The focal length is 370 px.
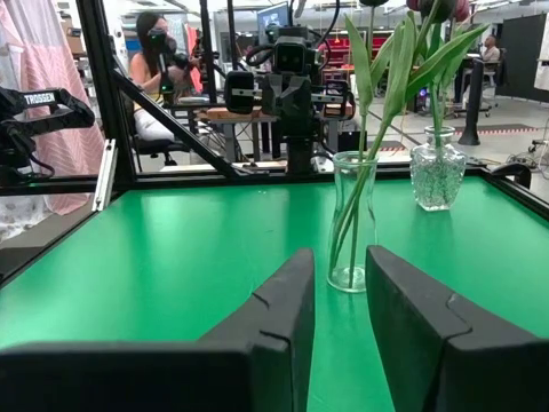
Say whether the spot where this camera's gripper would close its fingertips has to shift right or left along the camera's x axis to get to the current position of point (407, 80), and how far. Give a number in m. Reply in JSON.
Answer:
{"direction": "right", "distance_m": 0.097}

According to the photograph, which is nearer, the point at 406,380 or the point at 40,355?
the point at 40,355

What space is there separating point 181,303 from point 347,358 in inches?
7.29

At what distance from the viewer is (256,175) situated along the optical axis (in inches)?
30.31

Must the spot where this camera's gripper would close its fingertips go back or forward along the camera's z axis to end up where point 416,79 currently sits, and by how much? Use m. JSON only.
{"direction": "forward", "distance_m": 0.200}

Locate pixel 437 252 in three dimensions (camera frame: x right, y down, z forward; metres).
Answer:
(0.210, 0.060, 0.463)

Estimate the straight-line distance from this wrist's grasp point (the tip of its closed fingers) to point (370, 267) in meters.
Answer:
0.013

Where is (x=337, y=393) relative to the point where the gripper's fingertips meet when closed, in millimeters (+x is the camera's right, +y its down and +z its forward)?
(31, 124, 168)

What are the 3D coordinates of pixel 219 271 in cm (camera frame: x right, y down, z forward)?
(-6.6, 8.0, 45.6)

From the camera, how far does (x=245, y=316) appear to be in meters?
0.067

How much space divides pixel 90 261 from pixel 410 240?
1.407ft

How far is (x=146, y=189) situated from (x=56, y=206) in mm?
2899

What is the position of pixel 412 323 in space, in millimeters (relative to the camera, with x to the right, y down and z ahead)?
(27, 23, 70)

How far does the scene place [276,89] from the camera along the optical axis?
526mm

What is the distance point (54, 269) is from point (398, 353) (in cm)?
51.4

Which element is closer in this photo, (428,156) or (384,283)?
(384,283)

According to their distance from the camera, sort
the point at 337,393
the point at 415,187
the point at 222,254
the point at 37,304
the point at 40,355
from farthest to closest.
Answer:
the point at 415,187
the point at 222,254
the point at 37,304
the point at 337,393
the point at 40,355

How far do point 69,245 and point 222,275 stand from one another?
10.19 inches

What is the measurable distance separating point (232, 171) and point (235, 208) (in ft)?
0.476

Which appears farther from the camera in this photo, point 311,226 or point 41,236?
point 41,236

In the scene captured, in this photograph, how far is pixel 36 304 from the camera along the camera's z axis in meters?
0.416

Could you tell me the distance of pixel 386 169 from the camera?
0.768 metres

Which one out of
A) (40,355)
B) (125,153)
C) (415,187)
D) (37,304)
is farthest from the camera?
(125,153)

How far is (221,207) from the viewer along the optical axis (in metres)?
0.659

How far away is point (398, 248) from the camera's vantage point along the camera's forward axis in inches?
18.86

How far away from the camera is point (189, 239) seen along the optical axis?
547mm

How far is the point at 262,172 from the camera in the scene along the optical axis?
0.775 metres
